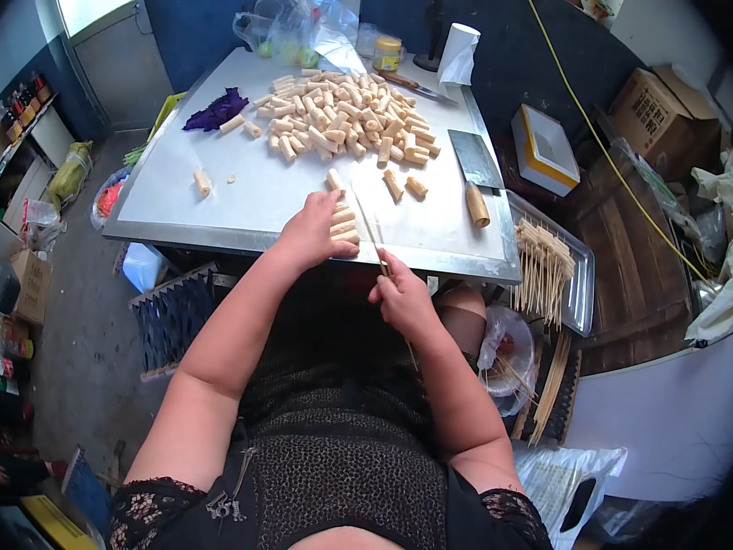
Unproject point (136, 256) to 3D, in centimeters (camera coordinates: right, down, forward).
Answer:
(-69.1, -4.9, 63.9)

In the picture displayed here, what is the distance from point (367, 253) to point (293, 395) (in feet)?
0.91

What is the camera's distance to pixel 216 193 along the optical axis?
466mm

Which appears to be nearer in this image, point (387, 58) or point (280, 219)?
point (280, 219)

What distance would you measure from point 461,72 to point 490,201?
0.39m

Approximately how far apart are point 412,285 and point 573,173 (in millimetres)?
922

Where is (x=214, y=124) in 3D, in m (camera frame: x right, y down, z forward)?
(-0.341, -0.343, 0.506)

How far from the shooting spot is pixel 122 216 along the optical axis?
41.9cm

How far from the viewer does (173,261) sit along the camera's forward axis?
27.26 inches

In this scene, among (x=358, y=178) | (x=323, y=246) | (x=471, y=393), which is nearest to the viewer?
(x=471, y=393)

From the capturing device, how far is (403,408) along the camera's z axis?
0.45 metres

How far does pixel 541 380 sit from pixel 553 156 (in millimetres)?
916

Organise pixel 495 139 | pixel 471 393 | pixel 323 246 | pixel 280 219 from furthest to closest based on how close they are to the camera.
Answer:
1. pixel 495 139
2. pixel 280 219
3. pixel 323 246
4. pixel 471 393

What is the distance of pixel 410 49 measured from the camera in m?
0.71

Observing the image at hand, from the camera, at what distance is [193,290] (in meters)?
0.62

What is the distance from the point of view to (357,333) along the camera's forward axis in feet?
3.45

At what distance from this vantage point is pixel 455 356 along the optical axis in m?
0.34

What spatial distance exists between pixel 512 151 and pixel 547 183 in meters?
0.18

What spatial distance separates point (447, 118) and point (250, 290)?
2.024 feet

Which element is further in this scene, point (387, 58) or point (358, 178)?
point (387, 58)

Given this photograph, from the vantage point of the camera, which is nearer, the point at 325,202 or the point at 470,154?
the point at 325,202

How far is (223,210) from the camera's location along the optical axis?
0.46 meters

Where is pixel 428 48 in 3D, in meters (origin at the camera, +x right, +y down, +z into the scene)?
(0.218, -0.740, 0.691)
